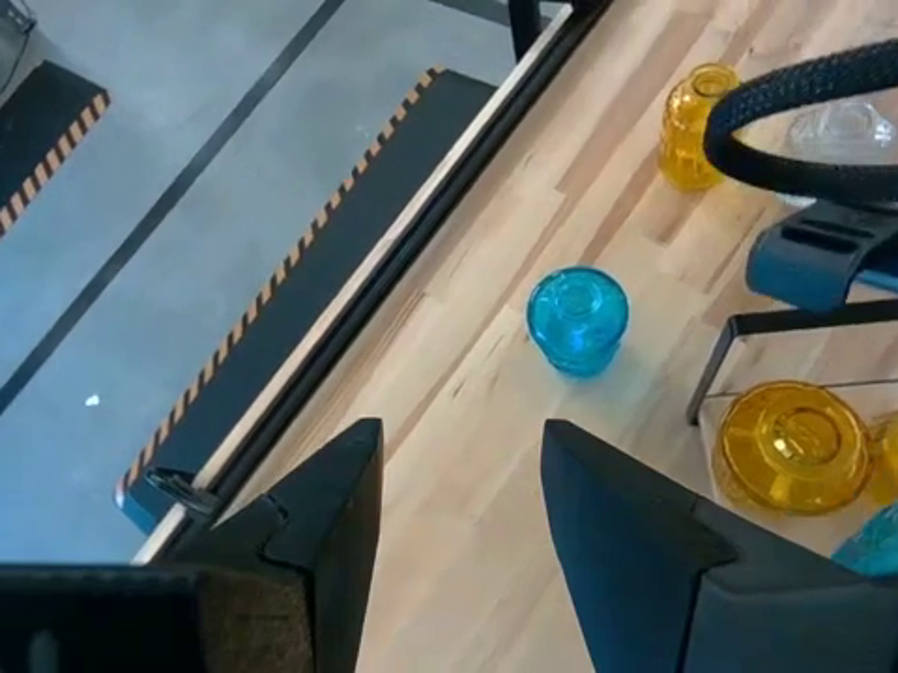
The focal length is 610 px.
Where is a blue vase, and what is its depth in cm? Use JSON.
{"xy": [580, 300], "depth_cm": 41.4}
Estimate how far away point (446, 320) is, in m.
0.537
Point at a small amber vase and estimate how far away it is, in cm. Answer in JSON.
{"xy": [708, 77], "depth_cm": 44.4}
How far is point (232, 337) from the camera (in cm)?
163.3
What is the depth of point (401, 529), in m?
0.484
